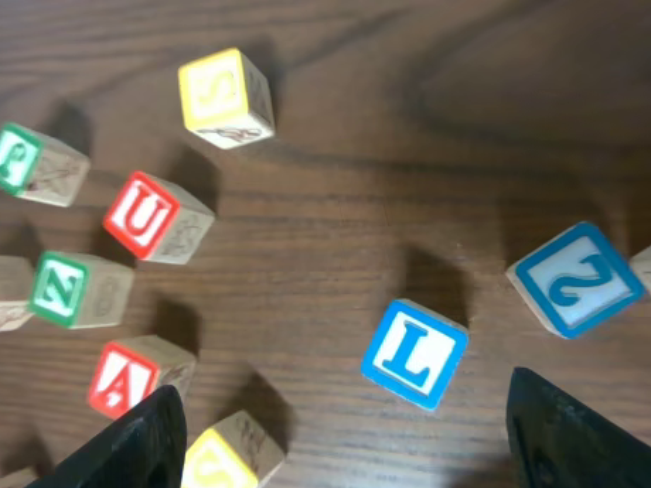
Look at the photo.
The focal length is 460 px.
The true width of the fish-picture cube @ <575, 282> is 3.2 cm.
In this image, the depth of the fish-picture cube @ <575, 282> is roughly 15.1 cm.
